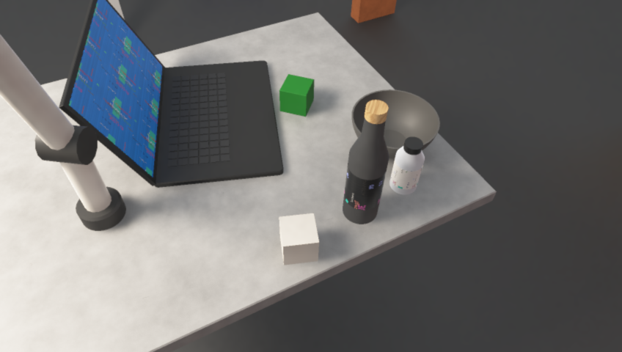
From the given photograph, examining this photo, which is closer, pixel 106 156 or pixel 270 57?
pixel 106 156

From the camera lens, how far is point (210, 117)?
930 millimetres

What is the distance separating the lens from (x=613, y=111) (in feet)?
6.412

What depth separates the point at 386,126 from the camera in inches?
36.80

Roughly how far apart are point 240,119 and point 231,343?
0.677m

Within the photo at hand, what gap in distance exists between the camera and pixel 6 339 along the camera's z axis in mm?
647

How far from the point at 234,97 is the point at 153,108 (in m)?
0.162

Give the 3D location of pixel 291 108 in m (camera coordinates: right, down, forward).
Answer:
(-0.039, -0.137, 0.949)

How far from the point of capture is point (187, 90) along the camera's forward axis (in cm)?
98.3

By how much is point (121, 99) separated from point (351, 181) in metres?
0.427

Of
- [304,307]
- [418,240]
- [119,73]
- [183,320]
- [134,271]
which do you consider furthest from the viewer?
[418,240]

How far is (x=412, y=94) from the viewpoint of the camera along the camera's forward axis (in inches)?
35.74

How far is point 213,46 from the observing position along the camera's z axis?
1.111 metres

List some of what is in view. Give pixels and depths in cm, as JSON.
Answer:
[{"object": "laptop", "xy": [170, 108], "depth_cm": 94.8}, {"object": "bottle", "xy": [407, 166], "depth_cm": 77.6}]

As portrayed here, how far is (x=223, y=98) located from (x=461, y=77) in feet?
4.684

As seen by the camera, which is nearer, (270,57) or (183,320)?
(183,320)

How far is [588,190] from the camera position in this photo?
167.0 cm

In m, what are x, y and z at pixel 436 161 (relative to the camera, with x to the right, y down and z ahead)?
(0.237, -0.027, 0.883)
